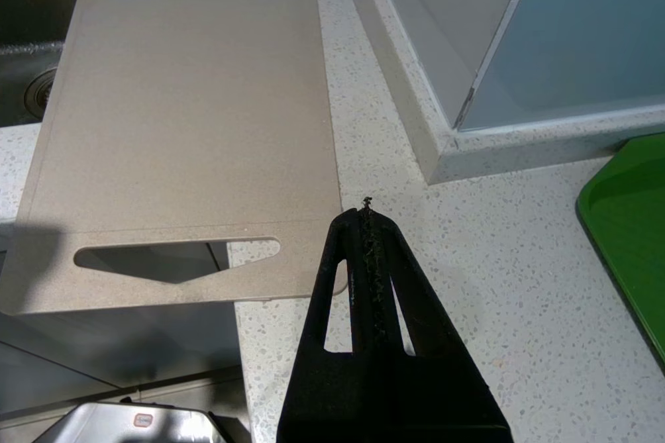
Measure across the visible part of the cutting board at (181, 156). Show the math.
Actual size ≈ 24.8 cm
Opposite edges: (34, 156), (334, 156)
Apparent size = 334 − 34 = 300 px
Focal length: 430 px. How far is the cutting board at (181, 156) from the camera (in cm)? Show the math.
Depth = focal length × actual size ÷ apparent size = 430 × 24.8 ÷ 300 = 35.5 cm
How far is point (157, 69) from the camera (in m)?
0.40
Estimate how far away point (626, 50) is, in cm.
28.3
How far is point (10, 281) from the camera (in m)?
0.30
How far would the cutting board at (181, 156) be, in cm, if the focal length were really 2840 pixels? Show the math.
Depth = focal length × actual size ÷ apparent size = 2840 × 24.8 ÷ 300 = 234.8 cm
